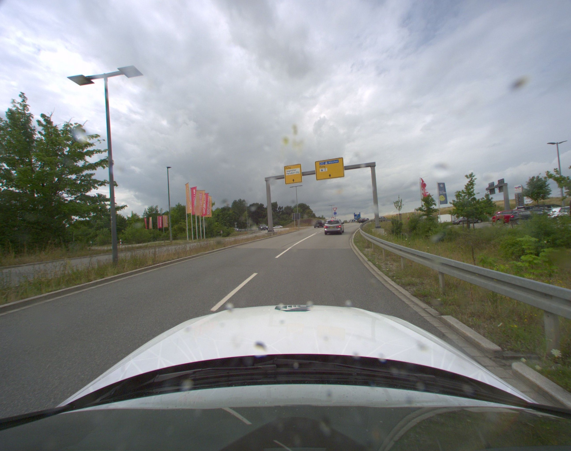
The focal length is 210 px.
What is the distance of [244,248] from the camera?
13083 mm

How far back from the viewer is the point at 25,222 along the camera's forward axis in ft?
42.0

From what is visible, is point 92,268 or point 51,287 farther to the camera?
point 92,268

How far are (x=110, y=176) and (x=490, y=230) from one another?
22.7 meters

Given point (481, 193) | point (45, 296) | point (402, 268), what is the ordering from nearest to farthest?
1. point (45, 296)
2. point (402, 268)
3. point (481, 193)

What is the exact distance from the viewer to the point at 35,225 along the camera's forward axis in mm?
12746

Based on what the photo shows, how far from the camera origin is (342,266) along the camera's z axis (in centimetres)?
756

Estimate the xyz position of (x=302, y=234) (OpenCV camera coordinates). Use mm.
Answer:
(1519, 1144, 24938)

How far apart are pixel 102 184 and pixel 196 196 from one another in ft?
52.0

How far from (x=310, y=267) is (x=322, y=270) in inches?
20.3

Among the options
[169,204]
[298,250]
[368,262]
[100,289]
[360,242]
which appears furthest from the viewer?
[169,204]

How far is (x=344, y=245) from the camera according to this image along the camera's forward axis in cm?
1329

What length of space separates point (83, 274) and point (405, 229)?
3673 cm

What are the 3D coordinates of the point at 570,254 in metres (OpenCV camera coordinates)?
(12.88, 1.37, 9.79)

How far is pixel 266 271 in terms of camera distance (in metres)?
6.99

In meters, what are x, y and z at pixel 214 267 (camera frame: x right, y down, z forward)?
(-2.73, 1.54, 7.73)

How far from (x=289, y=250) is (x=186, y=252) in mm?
5290

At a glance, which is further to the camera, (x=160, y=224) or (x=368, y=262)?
(x=160, y=224)

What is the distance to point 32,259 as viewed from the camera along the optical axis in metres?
10.2

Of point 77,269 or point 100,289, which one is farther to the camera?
point 77,269

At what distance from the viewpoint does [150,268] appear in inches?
287

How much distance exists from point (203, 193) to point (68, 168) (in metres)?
19.1

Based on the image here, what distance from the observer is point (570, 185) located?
9386 mm
